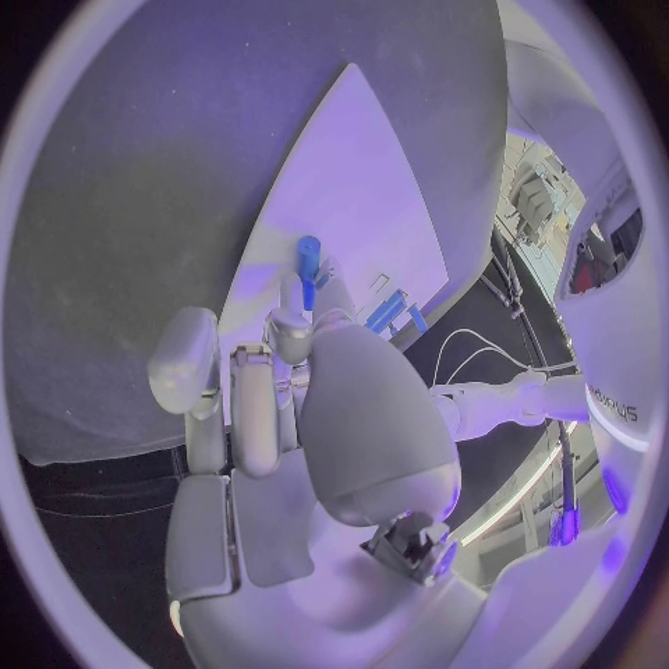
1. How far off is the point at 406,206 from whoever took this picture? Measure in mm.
132 mm
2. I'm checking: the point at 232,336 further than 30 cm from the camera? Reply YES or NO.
NO
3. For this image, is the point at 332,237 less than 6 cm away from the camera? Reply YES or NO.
NO
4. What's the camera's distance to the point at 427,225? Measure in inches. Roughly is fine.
6 in
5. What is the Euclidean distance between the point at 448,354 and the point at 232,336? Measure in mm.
796 mm
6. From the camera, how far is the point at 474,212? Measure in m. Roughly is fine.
0.20 m
